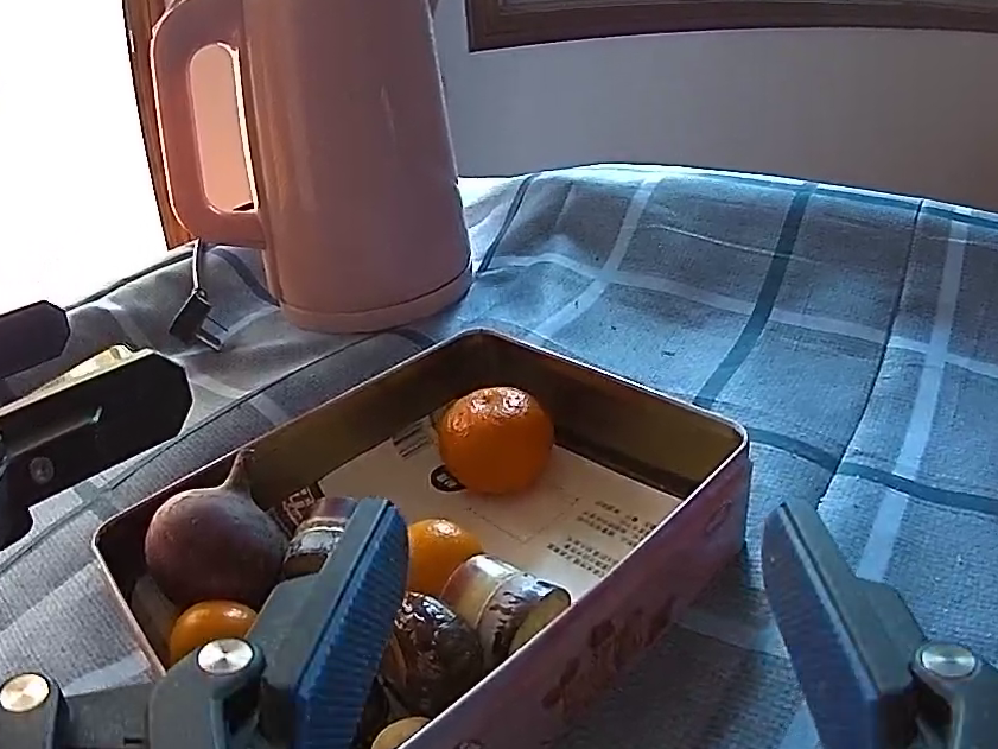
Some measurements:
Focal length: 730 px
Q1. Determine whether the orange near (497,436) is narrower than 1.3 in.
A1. no

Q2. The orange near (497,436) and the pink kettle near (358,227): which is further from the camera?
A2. It would be the pink kettle.

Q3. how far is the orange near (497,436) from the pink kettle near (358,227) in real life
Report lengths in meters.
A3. Roughly 0.202 m.

